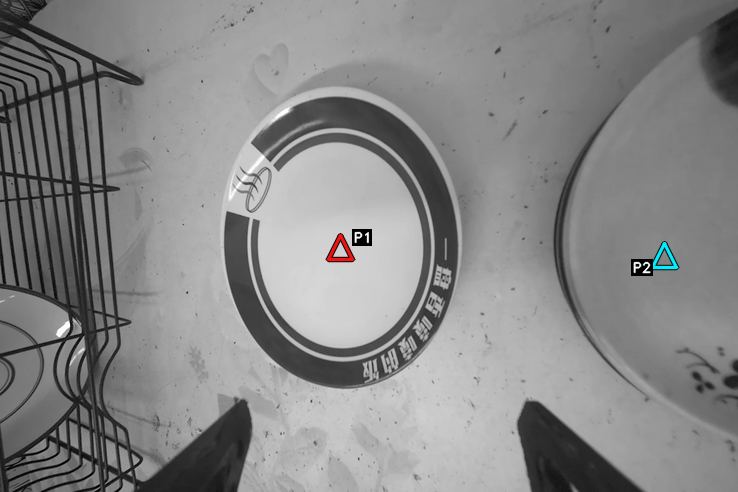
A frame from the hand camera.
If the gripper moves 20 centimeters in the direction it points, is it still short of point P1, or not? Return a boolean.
False
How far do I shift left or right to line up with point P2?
Right: 12.0 centimeters
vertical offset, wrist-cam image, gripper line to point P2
Up: 3.7 centimeters
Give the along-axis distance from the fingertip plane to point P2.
4.2 centimeters
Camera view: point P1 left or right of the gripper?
Left
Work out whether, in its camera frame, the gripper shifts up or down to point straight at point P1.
Up
